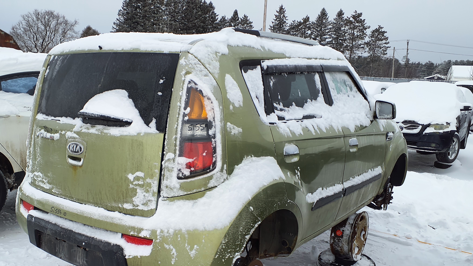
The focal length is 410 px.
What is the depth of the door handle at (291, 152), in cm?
222.2
